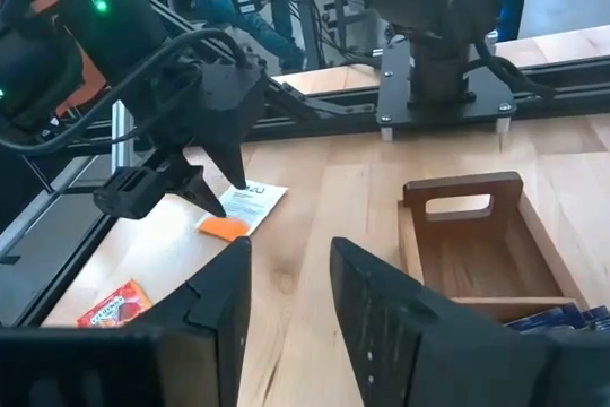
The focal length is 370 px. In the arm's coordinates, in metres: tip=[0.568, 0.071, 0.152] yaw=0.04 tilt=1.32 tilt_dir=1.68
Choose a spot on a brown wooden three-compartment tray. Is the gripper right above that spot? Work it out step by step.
Brown wooden three-compartment tray: pixel (479, 253)
Going straight down, the gripper lands: below the picture
Gap right in the picture ≈ 0.114 m
Gap up in the picture ≈ 0.106 m
Picture right, in the arm's axes = (cos(yaw), sin(yaw)) = (cos(0.04), sin(0.04)) = (0.999, 0.040)
Picture up, in the arm's axes = (-sin(yaw), cos(yaw)) = (-0.040, 0.999)
Move = gap right · picture right + gap up · picture up = 0.114 · (0.999, 0.040) + 0.106 · (-0.040, 0.999) = (0.110, 0.110) m
Target = tip + move = (0.568, 0.071) + (0.110, 0.110) = (0.678, 0.181) m
Distance to move = √(0.110² + 0.110²) = 0.156 m
Lined up (within 0.02 m)? 0.156 ≥ 0.02, so no
